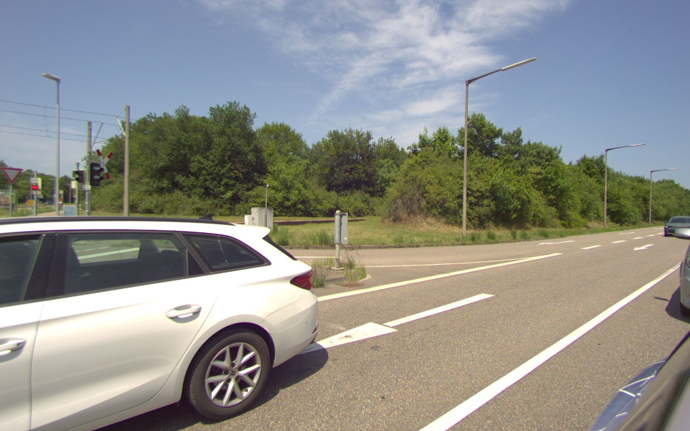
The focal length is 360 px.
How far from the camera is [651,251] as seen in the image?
50.0ft

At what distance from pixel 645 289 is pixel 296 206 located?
38.1 m

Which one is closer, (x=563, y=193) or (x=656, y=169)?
(x=563, y=193)

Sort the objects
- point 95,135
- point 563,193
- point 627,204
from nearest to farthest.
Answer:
point 95,135 → point 563,193 → point 627,204

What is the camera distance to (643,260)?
1239 centimetres

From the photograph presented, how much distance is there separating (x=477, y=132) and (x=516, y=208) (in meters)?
8.21

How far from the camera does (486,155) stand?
31.8 meters

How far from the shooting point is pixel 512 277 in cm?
869

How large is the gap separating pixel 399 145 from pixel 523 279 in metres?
61.3

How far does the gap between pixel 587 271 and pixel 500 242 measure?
10690 millimetres

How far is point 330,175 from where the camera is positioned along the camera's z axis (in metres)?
56.6

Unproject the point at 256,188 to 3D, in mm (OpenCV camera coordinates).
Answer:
(-10423, -3082, 42215)

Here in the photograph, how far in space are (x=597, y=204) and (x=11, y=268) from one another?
5174cm

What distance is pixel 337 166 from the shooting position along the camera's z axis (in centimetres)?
5591

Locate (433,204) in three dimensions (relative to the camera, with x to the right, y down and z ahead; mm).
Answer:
(6626, -786, 26995)

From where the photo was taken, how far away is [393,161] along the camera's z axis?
192 ft

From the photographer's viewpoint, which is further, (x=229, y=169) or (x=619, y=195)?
(x=619, y=195)

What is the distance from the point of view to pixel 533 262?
11.7 meters

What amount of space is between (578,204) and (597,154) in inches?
909

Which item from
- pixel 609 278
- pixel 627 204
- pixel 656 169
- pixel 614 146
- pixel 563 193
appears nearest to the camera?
pixel 609 278

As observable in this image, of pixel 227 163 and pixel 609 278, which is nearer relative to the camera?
pixel 609 278

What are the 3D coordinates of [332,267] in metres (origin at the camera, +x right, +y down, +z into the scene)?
(-0.32, 1.27, 9.15)

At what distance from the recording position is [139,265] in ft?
11.6
